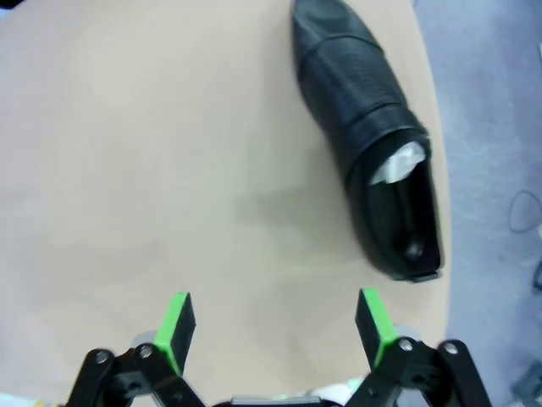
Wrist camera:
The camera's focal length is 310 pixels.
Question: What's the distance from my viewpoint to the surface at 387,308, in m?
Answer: Roughly 0.33 meters from the viewpoint.

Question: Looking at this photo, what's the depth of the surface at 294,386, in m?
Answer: Approximately 0.36 meters.

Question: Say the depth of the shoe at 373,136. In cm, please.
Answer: The depth is 20 centimeters.

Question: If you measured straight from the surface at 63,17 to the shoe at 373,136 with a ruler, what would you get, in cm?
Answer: It comes to 35 centimeters.

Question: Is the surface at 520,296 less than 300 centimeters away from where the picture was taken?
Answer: yes

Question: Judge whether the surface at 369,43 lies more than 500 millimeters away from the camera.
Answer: no

